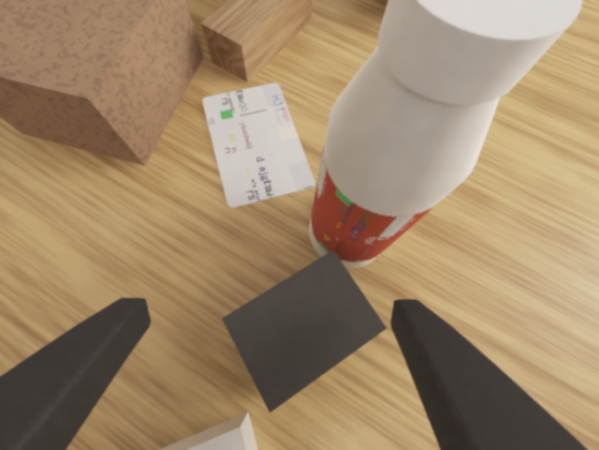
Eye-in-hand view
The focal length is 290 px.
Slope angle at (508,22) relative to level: 0°
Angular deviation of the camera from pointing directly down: 21°
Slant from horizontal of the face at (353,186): 90°
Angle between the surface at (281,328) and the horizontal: 0°
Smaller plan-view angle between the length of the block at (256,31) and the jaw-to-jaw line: 56°
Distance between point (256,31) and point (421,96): 17 centimeters
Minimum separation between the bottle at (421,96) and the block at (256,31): 11 centimeters
